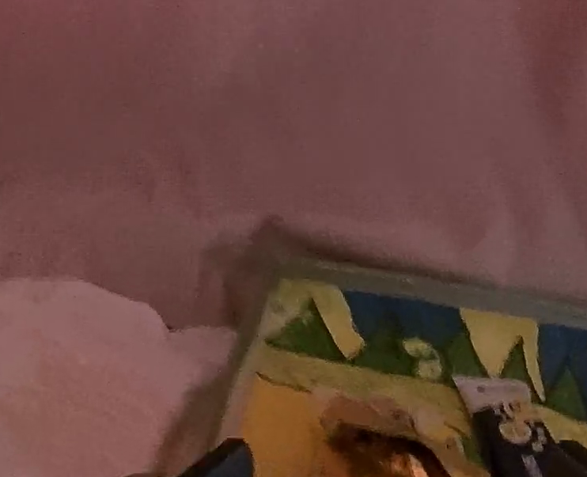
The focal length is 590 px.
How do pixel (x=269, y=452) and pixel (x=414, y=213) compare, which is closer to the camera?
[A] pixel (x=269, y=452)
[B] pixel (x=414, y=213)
A
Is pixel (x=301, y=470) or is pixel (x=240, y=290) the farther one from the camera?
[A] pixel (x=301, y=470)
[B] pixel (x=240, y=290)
B
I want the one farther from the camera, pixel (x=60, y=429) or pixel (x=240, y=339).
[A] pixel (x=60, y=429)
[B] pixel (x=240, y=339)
B
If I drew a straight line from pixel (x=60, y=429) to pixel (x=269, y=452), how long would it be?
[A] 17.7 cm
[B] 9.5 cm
B
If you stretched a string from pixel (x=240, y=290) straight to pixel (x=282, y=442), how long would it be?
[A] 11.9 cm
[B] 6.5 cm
A
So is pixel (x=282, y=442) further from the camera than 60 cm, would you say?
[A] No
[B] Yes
A
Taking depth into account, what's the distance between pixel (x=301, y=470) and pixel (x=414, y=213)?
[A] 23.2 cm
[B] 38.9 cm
A
